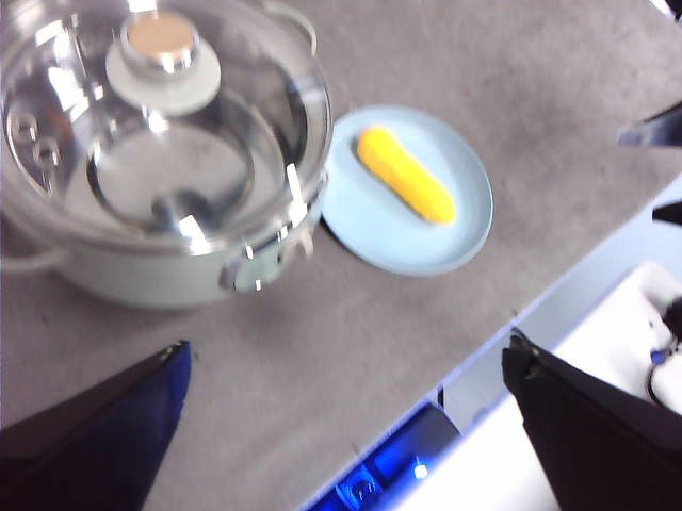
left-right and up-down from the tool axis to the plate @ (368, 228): right 2.0 cm; down 7.6 cm
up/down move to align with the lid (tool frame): up 2.6 cm
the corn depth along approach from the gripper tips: 38.8 cm
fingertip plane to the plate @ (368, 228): 36.2 cm
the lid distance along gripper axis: 34.4 cm
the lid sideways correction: left 17.2 cm
